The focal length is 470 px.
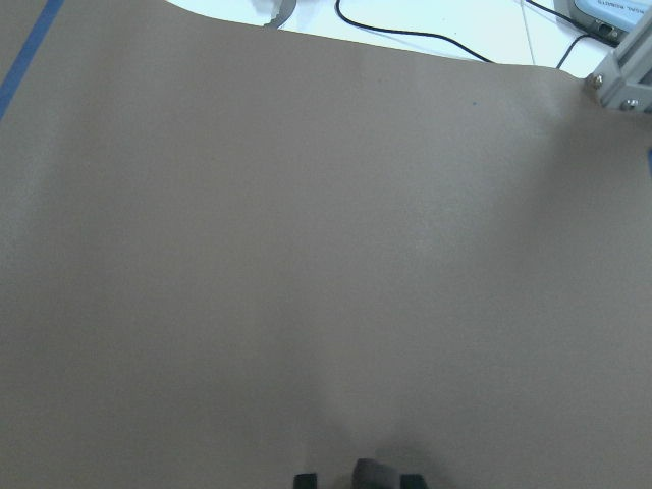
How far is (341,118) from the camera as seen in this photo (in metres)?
0.295

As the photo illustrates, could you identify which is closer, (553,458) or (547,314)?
(553,458)

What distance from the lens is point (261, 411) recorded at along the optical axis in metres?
0.208

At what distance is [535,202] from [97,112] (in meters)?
0.262

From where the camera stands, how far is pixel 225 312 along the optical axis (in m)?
0.227

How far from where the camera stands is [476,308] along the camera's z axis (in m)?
0.246

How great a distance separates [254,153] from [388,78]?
111 mm

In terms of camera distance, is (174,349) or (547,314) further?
(547,314)

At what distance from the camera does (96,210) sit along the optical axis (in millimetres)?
242

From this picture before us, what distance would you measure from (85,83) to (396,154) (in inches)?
7.47

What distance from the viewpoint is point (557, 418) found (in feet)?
0.738

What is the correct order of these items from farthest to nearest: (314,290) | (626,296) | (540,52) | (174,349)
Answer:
(540,52) > (626,296) > (314,290) > (174,349)

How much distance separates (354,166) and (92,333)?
0.163m

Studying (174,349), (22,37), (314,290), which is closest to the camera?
(174,349)

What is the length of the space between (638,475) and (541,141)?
7.80 inches

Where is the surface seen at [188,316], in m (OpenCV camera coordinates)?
(-0.065, 0.032, 0.223)

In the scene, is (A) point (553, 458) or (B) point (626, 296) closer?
(A) point (553, 458)

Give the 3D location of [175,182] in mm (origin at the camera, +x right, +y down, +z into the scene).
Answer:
(-81, -35, 256)

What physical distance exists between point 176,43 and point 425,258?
0.208 meters

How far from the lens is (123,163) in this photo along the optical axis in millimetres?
257

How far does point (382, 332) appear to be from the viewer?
0.233 m

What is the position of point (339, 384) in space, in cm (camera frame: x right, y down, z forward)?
(0.6, 6.3, 21.8)

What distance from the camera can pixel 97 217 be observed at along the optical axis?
24.0 cm
